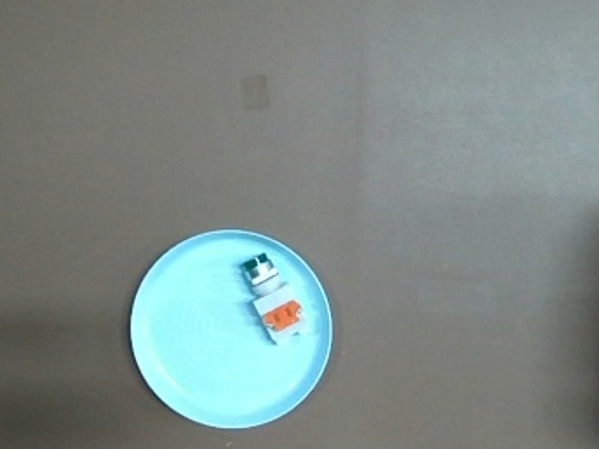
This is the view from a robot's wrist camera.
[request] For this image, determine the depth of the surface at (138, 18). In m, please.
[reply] I'd say 0.602 m.
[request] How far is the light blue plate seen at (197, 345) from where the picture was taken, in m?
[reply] 0.615 m from the camera.
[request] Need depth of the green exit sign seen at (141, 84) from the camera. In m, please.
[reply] I can't spot any green exit sign.
